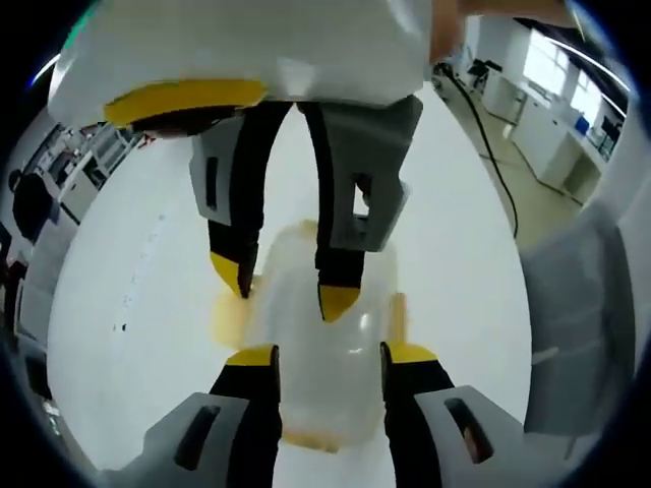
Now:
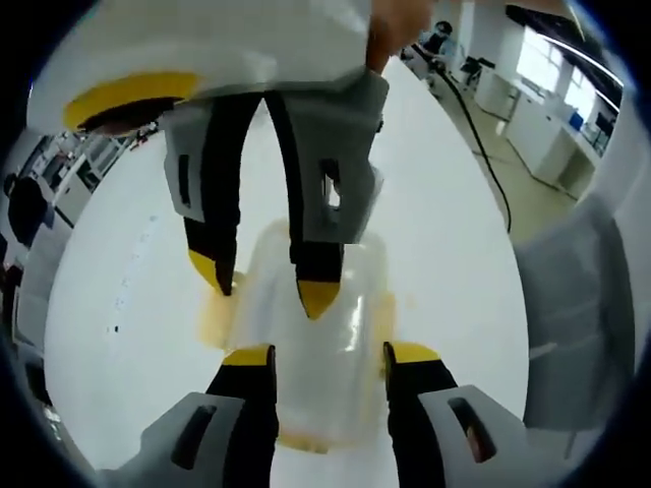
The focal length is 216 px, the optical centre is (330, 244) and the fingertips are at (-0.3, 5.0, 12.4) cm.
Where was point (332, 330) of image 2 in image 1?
[344, 333]
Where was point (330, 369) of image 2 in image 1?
[340, 370]
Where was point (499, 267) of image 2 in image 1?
[505, 273]
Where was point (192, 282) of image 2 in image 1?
[206, 283]
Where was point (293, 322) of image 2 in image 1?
[306, 324]
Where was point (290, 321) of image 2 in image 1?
[303, 323]
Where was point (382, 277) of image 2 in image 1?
[393, 281]
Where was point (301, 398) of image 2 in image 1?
[310, 398]
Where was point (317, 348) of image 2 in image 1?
[329, 349]
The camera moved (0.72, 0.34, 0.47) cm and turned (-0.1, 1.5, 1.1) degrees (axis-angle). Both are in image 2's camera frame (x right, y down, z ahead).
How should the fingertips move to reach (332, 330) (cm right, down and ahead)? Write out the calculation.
In image 1: (344, 333)
Lens distortion: small
Corrected for the turn = (344, 333) rotated by (0.1, -1.5, -1.1) degrees = (340, 332)
Parallax in x = 340 - 332 = 8 px, too small to triangulate
Estimated depth ≈ 20.3 cm
Right of the camera ≈ 0.1 cm
Down from the camera ≈ 8.5 cm
Offset = (right, down, depth) - fingertips = (0.1, 8.5, 20.3) - (-0.3, 5.0, 12.4) = (0.4, 3.5, 7.9) cm
Would closing now pinch that exact spot? no
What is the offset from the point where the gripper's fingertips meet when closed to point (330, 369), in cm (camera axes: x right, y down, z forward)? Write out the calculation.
In image 1: (340, 370)
Lens distortion: too large to triangulate
Estimated depth ≈ 18.3 cm
Right of the camera ≈ -0.1 cm
Down from the camera ≈ 12.0 cm
Offset = (right, down, depth) - fingertips = (-0.1, 12.0, 18.3) - (-0.3, 5.0, 12.4) = (0.2, 7.0, 5.9) cm
Would closing now pinch that exact spot? no
